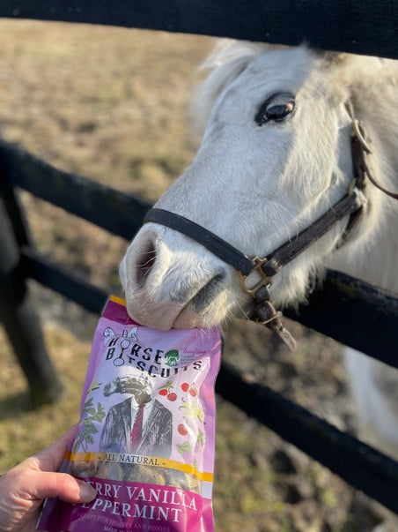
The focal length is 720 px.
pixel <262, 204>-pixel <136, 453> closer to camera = pixel <136, 453>
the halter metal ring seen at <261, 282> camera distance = 0.85 m
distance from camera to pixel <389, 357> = 0.86 m
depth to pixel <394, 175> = 0.96 m
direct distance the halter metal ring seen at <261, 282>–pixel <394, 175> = 0.26 m
